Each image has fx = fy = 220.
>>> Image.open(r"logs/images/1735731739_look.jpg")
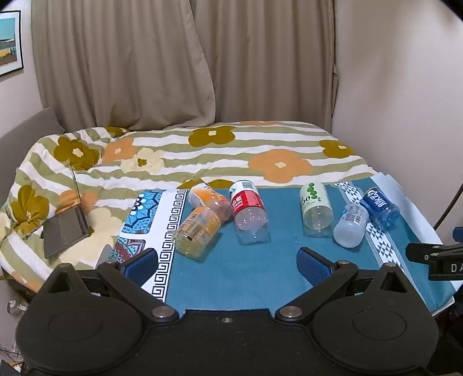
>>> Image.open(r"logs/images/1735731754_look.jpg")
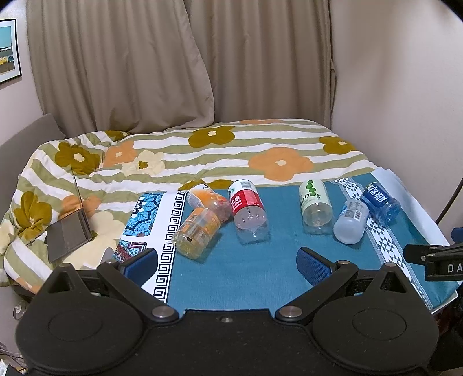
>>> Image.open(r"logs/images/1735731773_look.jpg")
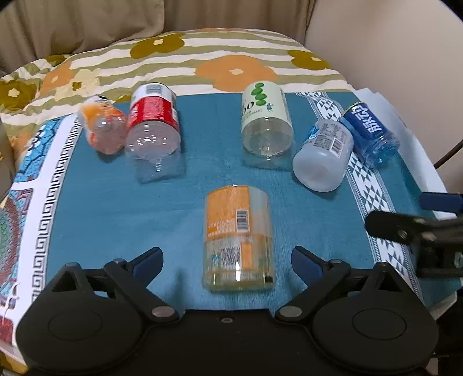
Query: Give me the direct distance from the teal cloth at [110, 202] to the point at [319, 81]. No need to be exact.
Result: The distance is about 788 mm.
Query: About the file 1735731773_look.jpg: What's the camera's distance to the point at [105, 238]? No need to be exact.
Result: It's 207 mm away.
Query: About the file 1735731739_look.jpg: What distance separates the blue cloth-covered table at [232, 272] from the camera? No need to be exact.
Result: It's about 351 mm away.
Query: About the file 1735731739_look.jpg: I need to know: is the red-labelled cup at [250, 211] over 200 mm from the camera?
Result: yes
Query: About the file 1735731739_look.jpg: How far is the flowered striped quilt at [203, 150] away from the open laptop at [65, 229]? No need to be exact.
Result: roughly 754 mm
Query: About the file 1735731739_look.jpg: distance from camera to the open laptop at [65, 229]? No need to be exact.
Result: I'd say 674 mm.
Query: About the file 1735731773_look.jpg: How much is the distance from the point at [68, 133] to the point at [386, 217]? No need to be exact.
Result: About 428 mm apart.
